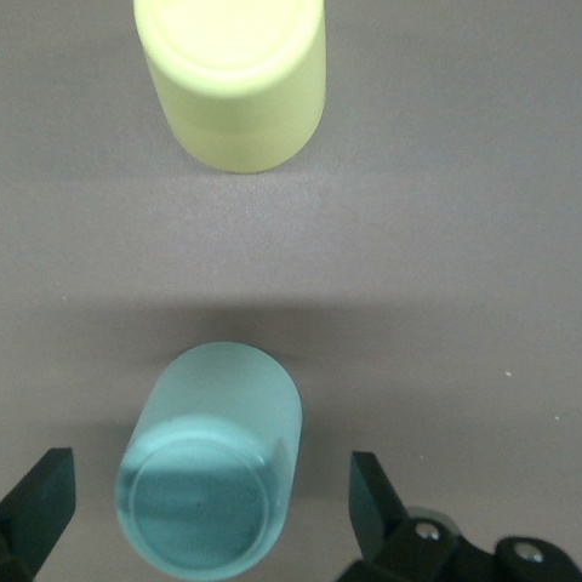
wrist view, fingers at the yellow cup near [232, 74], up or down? up
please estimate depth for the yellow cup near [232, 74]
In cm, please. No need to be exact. 14
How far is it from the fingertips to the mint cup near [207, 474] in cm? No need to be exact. 2
